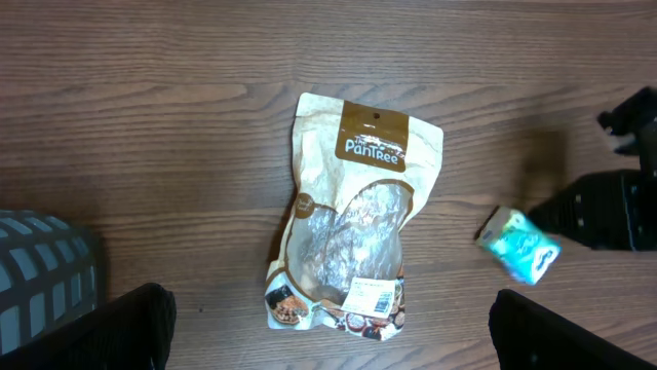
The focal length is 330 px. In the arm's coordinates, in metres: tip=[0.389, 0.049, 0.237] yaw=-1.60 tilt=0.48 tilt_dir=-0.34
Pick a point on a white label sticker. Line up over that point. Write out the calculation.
White label sticker: at (371, 297)
Spot straight below the gripper: (293, 221)
Error right in the picture ≈ 0.073 m
Error up in the picture ≈ -0.072 m
Picture right, in the arm's axes = (cos(yaw), sin(yaw)) = (cos(-1.60), sin(-1.60)) = (-0.029, -1.000)
Picture up, in the arm's axes = (-sin(yaw), cos(yaw)) = (1.000, -0.029)
Move = error right × picture right + error up × picture up = 0.073 × (-0.029, -1.000) + (-0.072) × (1.000, -0.029) = (-0.074, -0.071) m
Target = tip + move = (0.389, 0.049) + (-0.074, -0.071) = (0.315, -0.022) m
Distance to move = √((-0.074)² + (-0.071)²) = 0.103 m
Already lined up (within 0.02 m)? 0.103 ≥ 0.02, so no
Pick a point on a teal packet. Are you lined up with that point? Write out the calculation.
Teal packet: at (509, 237)
Spot straight below the gripper: (293, 221)
Error right in the picture ≈ 0.221 m
Error up in the picture ≈ -0.020 m
Picture right, in the arm's axes = (cos(yaw), sin(yaw)) = (cos(-1.60), sin(-1.60)) = (-0.029, -1.000)
Picture up, in the arm's axes = (-sin(yaw), cos(yaw)) = (1.000, -0.029)
Move = error right × picture right + error up × picture up = 0.221 × (-0.029, -1.000) + (-0.020) × (1.000, -0.029) = (-0.026, -0.220) m
Target = tip + move = (0.389, 0.049) + (-0.026, -0.220) = (0.363, -0.171) m
Distance to move = √((-0.026)² + (-0.220)²) = 0.222 m
Lined up (within 0.02 m)? 0.222 ≥ 0.02, so no
